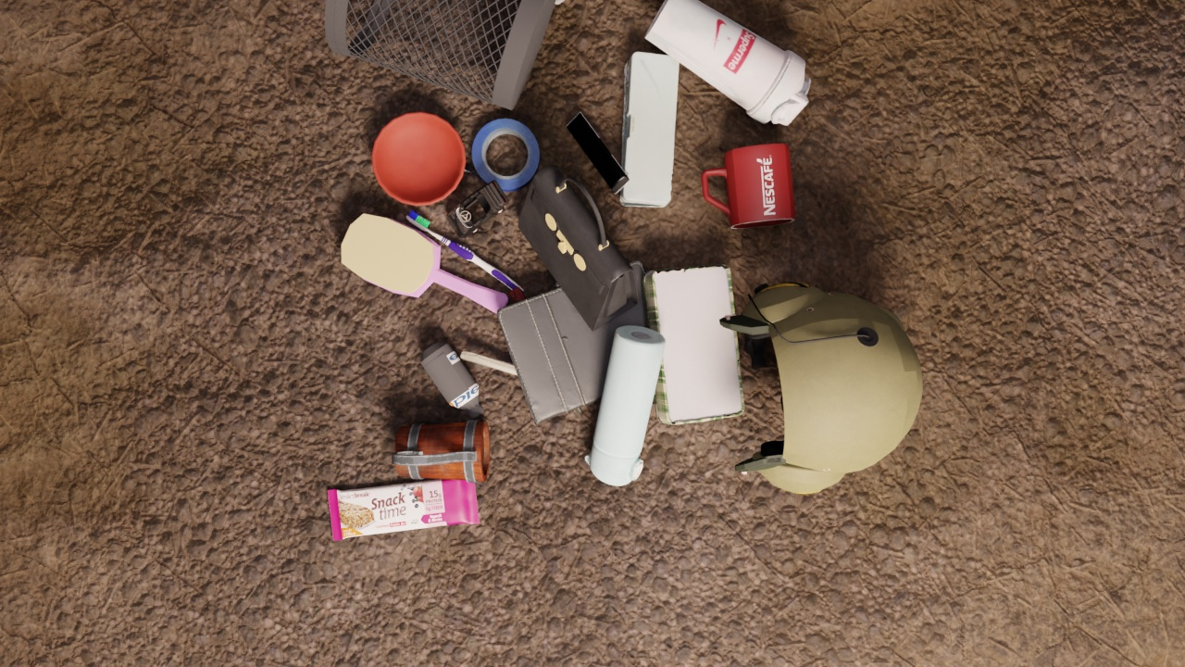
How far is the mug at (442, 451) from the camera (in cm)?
109.1
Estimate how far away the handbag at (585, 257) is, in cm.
102.6
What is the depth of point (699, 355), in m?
1.093
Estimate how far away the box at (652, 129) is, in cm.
112.6
